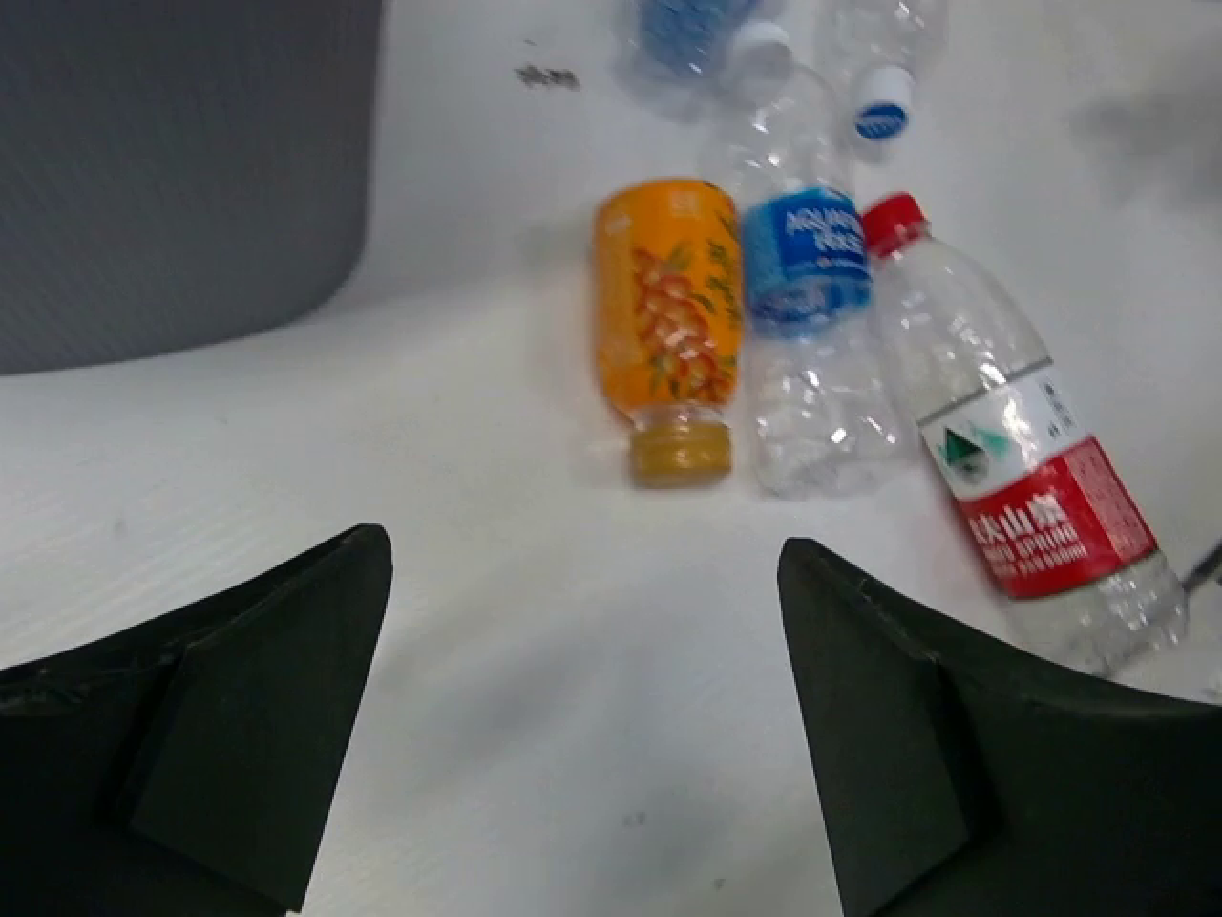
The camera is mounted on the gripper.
Prompt: If the picture were rotated 90 degrees to the right, would the red-capped bottle at [1058, 530] sit below or above the orange bottle at [669, 256]?
Response: below

Prompt: If the photo is revealed on screen with a downward wipe, which of the orange bottle at [669, 256] or the red-capped bottle at [1058, 530] shows up first?
Response: the orange bottle

Prompt: In a selfie-style mirrored version of this photo, is the red-capped bottle at [1058, 530] on the right side?
Response: no

